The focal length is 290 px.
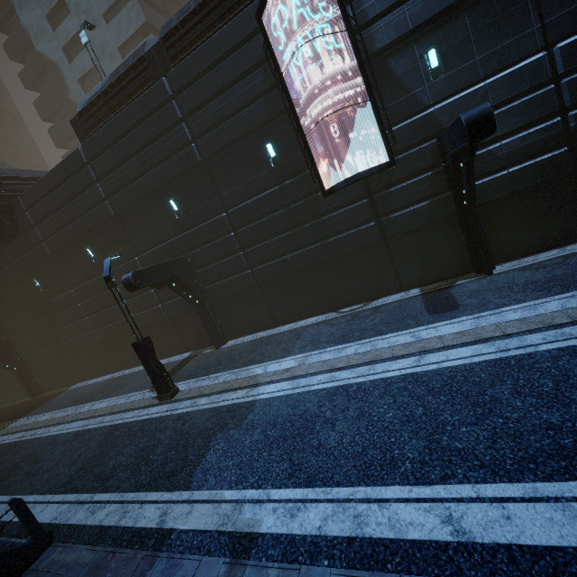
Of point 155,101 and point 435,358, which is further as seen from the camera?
point 155,101

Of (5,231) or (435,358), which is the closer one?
(435,358)

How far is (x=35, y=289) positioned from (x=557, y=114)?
2756 centimetres

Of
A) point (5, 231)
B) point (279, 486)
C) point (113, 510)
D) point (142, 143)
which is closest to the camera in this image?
point (279, 486)

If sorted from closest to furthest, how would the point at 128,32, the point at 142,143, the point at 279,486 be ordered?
the point at 279,486 → the point at 142,143 → the point at 128,32

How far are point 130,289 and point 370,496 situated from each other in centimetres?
1075

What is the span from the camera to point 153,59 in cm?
1227

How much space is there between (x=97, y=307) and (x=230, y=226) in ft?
34.9

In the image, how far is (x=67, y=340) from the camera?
19.7 meters

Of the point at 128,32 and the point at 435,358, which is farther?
the point at 128,32

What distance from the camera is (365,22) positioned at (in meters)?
9.45

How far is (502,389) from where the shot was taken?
5098 mm

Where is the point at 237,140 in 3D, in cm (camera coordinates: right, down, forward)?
(-211, -614, 1195)

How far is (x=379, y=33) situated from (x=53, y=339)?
2469 cm

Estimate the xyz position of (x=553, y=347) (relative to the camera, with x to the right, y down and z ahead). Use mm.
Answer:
(5113, 1141, 5574)

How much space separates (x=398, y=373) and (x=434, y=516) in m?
3.29

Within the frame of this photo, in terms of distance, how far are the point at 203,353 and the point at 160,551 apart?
34.3 feet

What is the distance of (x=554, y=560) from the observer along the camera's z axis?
2.87 m

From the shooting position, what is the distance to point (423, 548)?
11.1 ft

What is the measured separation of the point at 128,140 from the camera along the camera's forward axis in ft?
44.0

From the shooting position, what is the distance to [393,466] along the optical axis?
4535 millimetres

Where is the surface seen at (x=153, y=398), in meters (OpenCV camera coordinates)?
(-5.39, 4.42, 11.54)

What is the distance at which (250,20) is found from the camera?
10438 millimetres
